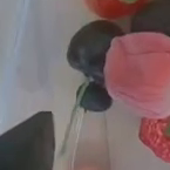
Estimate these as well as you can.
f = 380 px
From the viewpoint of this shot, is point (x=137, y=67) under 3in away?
no
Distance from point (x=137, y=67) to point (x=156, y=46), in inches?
0.4in
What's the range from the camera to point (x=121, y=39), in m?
0.135m
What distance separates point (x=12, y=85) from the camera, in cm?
18.4cm
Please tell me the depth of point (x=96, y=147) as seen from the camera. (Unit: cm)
18.0cm
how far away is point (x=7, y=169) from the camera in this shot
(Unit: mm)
75mm
